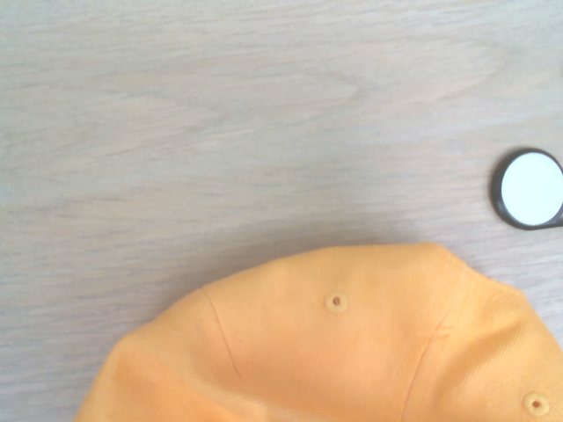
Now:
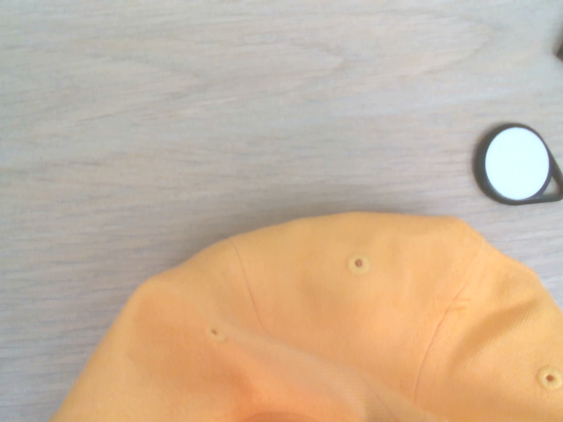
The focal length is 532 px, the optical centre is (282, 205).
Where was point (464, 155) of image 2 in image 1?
[480, 180]
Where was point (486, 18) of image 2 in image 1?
[503, 41]
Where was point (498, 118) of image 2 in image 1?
[514, 142]
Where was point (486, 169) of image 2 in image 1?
[501, 194]
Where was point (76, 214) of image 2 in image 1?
[96, 249]
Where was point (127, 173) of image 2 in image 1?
[146, 207]
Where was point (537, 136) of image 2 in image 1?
[553, 160]
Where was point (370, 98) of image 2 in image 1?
[386, 125]
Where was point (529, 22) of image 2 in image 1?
[545, 44]
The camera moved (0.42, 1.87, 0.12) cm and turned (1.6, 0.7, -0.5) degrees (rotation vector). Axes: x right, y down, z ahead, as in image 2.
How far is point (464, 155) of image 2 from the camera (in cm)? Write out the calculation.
Same point in image 1: (480, 180)
Lens distortion: small
Corrected for the turn = (480, 180) rotated by (-1.6, -0.7, 0.5) degrees = (473, 197)
Parallax in y = 197 - 155 = 42 px
Pixels from centre = 197 - 205 = -8 px
Depth = (focal length · move down - pixels from centre · move ahead) / parallax = (532 · 1.87 - (-8) · 0.12) / 42 = (994.84 - (-0.96)) / 42 = 995.8 / 42 = 23.7 cm
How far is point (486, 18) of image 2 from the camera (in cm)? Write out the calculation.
Same point in image 1: (503, 41)
Lens distortion: small
Corrected for the turn = (503, 41) rotated by (-1.6, -0.7, 0.5) degrees = (495, 60)
Parallax in y = 60 - 18 = 42 px
Pixels from centre = 60 - 205 = -145 px
Depth = (focal length · move down - pixels from centre · move ahead) / parallax = (532 · 1.87 - (-145) · 0.12) / 42 = (994.84 - (-17.4)) / 42 = 1012.24 / 42 = 24.1 cm
